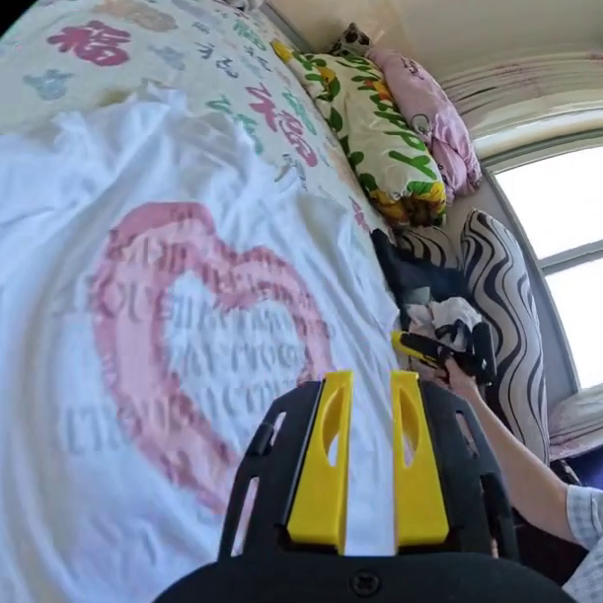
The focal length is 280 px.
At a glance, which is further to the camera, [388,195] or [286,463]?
[388,195]

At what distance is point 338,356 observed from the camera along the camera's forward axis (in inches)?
15.89

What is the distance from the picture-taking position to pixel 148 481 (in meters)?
0.149

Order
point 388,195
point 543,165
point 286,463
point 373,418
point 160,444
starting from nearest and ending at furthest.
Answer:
1. point 286,463
2. point 160,444
3. point 373,418
4. point 388,195
5. point 543,165

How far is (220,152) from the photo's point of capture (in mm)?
391

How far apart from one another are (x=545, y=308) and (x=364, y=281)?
1361 mm

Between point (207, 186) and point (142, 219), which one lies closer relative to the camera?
point (142, 219)

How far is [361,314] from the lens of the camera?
563 mm

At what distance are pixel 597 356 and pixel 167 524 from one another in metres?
2.154

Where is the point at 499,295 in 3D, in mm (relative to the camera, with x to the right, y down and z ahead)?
(736, -56, 877)

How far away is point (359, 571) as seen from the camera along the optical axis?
0.036m

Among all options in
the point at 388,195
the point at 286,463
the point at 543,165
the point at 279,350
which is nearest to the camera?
the point at 286,463

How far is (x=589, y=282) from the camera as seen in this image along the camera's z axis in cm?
120.2

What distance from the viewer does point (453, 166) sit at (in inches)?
50.45

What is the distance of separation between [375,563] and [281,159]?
0.625m

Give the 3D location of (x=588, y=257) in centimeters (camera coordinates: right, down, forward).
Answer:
(187.6, -44.9, 122.2)

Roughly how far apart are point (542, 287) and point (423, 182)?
0.987m

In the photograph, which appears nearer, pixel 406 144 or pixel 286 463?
pixel 286 463

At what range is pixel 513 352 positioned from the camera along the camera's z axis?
28.76 inches

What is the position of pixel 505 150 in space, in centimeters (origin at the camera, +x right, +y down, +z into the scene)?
(145.5, -129.6, 165.1)

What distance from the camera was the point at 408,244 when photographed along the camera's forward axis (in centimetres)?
130.3

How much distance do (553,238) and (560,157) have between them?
30.71 inches

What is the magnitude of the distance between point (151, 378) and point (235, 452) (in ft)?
0.298
